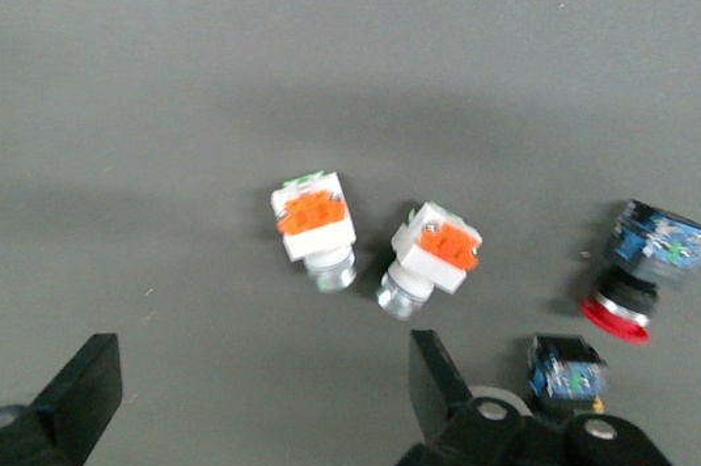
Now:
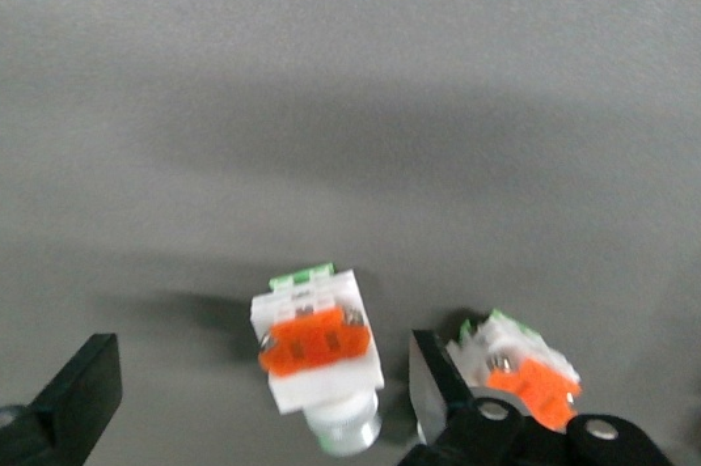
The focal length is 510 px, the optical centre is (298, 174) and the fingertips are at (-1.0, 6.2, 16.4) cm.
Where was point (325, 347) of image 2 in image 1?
[318, 215]
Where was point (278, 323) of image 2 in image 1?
[288, 203]
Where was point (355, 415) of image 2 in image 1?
[338, 263]
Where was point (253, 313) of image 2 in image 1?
[272, 199]
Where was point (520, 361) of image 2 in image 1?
[441, 226]
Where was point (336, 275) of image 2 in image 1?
[325, 175]
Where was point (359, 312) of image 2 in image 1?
[339, 194]
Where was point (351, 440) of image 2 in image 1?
[336, 280]
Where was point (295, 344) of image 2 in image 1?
[299, 215]
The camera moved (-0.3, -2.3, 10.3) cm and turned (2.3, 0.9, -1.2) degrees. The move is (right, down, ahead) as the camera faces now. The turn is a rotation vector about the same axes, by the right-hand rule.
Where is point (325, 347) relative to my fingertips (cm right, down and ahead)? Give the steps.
In image 1: (318, 215)
Lens distortion: small
With the camera's turn undone = (318, 215) rotated by (-2.3, -0.9, 1.2) degrees = (309, 236)
Disparity in y = 236 - 347 = -111 px
Pixels from centre = 236 - 174 = 62 px
Depth = (focal length * move down - pixels from centre * move ahead) / disparity = (510 * (-2.3) - 62 * 10.3) / (-111) = (-1173 - 638.6) / (-111) = -1811.6 / (-111) = 16.3 cm
Right of the camera = (x - centre x) * depth / focal length = (325 - 298) * 16.3 / 510 = 0.9 cm
Down from the camera = (y - centre y) * depth / focal length = (347 - 174) * 16.3 / 510 = 5.5 cm
Offset = (right, down, depth) - fingertips = (0.9, 5.5, 16.3) - (-1.0, 6.2, 16.4) = (1.9, -0.7, -0.1) cm
Would closing now pinch that exact spot? yes
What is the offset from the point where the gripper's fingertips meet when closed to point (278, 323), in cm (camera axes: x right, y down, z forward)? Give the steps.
In image 1: (288, 203)
Lens distortion: small
With the camera's turn undone = (288, 203) rotated by (-2.3, -0.9, 1.2) degrees = (279, 223)
Disparity in y = 223 - 323 = -100 px
Pixels from centre = 223 - 174 = 49 px
Depth = (focal length * move down - pixels from centre * move ahead) / disparity = (510 * (-2.3) - 49 * 10.3) / (-100) = (-1173 - 504.7) / (-100) = -1677.7 / (-100) = 16.8 cm
Right of the camera = (x - centre x) * depth / focal length = (278 - 298) * 16.8 / 510 = -0.7 cm
Down from the camera = (y - centre y) * depth / focal length = (323 - 174) * 16.8 / 510 = 4.9 cm
Offset = (right, down, depth) - fingertips = (-0.7, 4.9, 16.8) - (-1.0, 6.2, 16.4) = (0.3, -1.3, 0.4) cm
Would closing now pinch that exact spot? maybe
